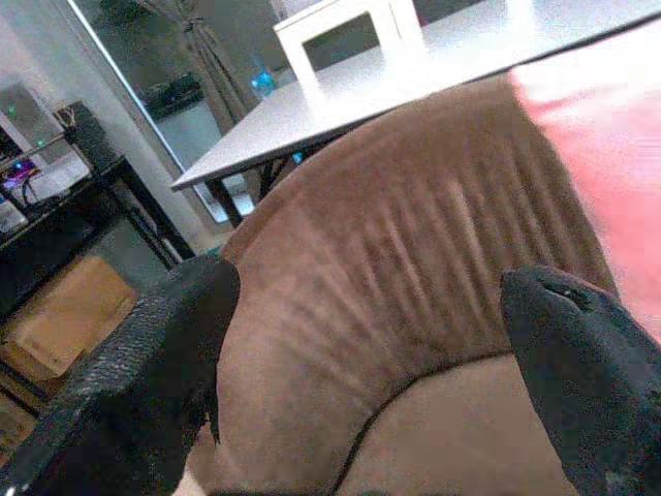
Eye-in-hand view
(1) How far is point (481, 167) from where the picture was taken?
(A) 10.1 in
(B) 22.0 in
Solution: (B)
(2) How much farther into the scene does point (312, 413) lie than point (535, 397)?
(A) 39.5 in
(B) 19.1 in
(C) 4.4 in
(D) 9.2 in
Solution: (B)
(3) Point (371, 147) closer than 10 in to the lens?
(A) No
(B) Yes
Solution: (A)
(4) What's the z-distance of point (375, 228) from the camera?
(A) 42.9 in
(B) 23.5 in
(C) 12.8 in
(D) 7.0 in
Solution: (B)
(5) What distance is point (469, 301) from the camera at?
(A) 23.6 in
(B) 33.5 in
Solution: (A)
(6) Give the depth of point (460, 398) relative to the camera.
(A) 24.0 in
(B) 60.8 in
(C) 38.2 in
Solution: (A)
